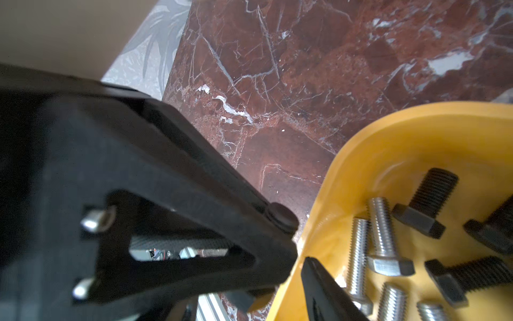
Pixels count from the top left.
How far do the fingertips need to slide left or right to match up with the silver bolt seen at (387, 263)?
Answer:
Right: 9.2 centimetres
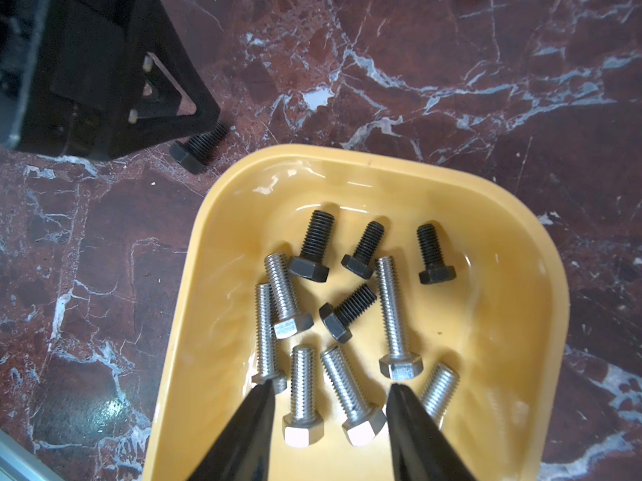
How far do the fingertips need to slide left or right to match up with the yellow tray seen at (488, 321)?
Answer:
Right: 8.6 centimetres
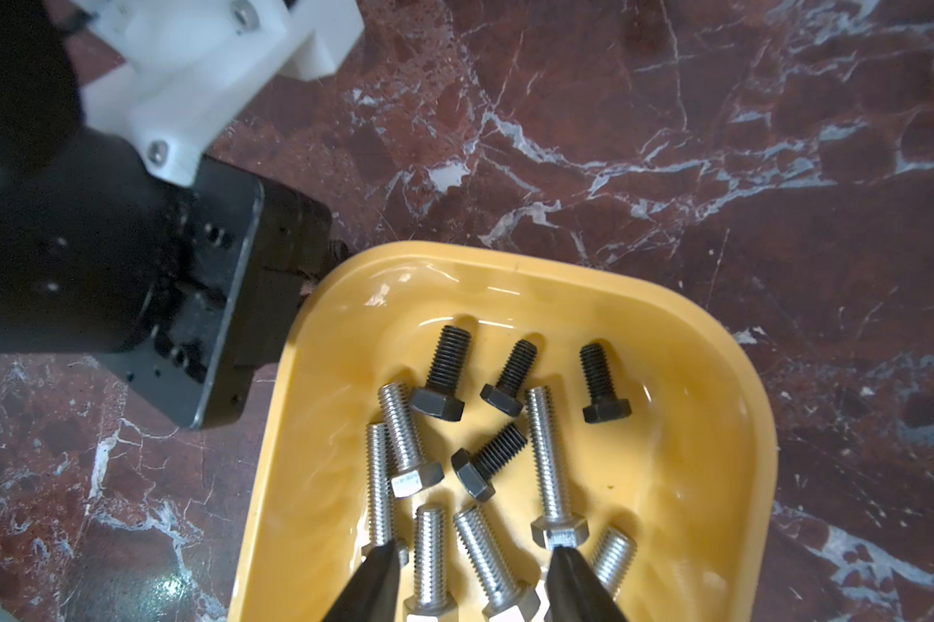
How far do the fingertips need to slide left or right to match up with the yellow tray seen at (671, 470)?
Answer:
Right: 8.3 centimetres
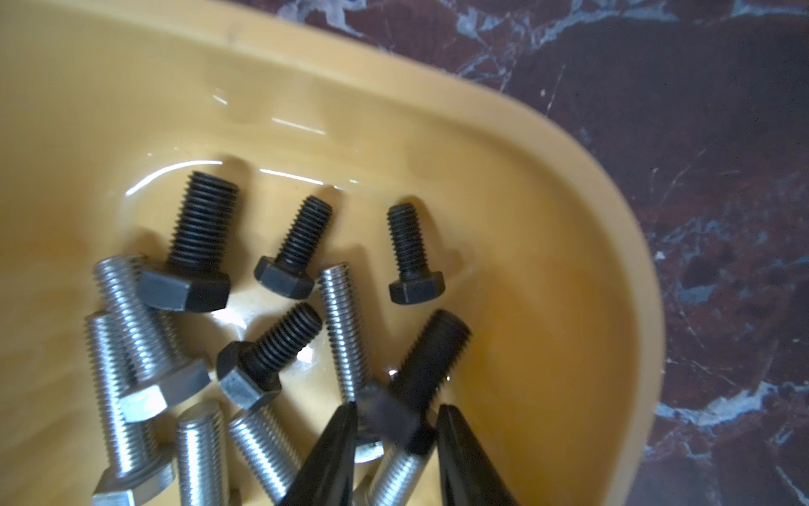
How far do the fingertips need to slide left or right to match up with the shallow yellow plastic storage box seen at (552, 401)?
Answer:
Right: 3.9 centimetres
